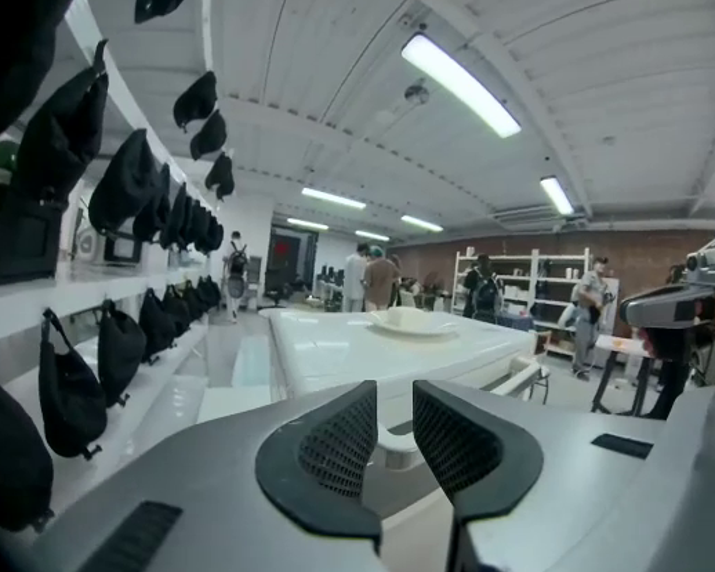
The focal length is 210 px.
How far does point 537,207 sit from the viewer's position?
9.366 ft

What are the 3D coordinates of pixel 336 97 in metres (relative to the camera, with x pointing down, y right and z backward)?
(-1.984, -0.299, -1.758)

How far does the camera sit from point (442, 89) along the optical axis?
1.38 m

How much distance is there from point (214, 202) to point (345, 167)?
2428 mm

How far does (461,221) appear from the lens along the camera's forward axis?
4399mm

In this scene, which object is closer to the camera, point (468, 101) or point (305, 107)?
point (468, 101)

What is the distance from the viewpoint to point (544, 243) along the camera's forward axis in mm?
3184

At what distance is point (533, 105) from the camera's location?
3.390ft

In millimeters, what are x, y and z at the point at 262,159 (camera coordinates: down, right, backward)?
(-2184, -1724, -3240)

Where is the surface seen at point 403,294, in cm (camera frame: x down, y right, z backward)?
(18.8, 94.3, -418.4)

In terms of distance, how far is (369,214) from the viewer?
4.79m

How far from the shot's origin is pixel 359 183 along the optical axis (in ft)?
12.39

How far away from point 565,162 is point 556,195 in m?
0.60

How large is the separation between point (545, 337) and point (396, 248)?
4156 millimetres

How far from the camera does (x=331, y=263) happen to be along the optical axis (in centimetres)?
531.5

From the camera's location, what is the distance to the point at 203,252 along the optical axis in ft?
4.28

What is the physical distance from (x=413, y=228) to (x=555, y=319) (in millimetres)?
3673

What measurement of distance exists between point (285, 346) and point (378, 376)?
0.11 m

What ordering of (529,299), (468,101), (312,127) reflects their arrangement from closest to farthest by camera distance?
(468,101) < (312,127) < (529,299)

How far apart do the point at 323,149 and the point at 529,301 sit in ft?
14.82

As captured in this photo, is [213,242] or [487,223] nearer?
[213,242]

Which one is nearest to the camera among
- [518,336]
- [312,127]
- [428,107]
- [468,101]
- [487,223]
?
[518,336]

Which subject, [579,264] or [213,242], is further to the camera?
[579,264]
